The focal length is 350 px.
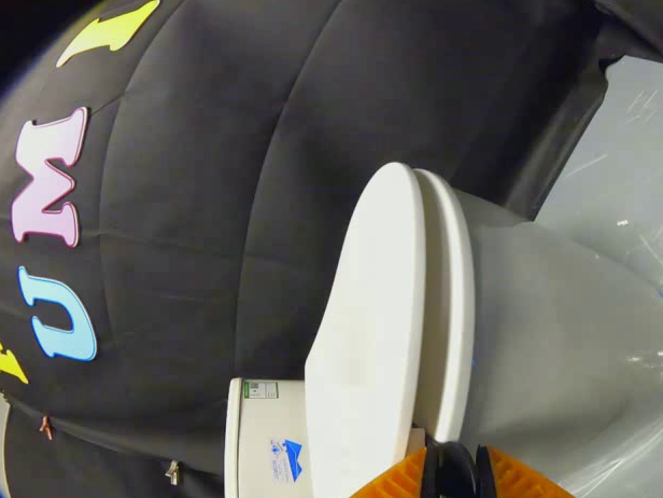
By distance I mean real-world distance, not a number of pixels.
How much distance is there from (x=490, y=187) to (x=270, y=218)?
0.445 meters

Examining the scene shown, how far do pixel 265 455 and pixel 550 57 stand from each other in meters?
0.966

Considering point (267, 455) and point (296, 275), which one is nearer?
point (267, 455)

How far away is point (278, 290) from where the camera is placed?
2.526 ft

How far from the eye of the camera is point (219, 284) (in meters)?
0.755

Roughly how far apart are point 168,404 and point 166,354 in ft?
0.826

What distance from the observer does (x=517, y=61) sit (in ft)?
1.762

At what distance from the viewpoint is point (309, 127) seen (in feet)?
2.012

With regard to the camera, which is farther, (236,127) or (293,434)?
(236,127)

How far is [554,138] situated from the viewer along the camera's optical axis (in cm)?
60.0

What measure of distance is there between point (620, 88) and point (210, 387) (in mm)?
1311

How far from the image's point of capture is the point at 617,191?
462mm

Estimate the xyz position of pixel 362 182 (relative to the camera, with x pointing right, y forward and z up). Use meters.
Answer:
(0.052, 0.666, 0.144)

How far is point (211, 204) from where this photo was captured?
672 millimetres

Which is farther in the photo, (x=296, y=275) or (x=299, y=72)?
(x=296, y=275)

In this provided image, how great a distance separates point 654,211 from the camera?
0.376 m

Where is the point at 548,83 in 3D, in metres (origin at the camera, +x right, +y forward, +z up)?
(0.387, 0.553, 0.418)

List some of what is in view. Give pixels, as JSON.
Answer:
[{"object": "white seat", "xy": [451, 308]}, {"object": "small dark knob", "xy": [457, 486]}, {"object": "glossy white plastic toilet lid", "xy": [369, 341]}]
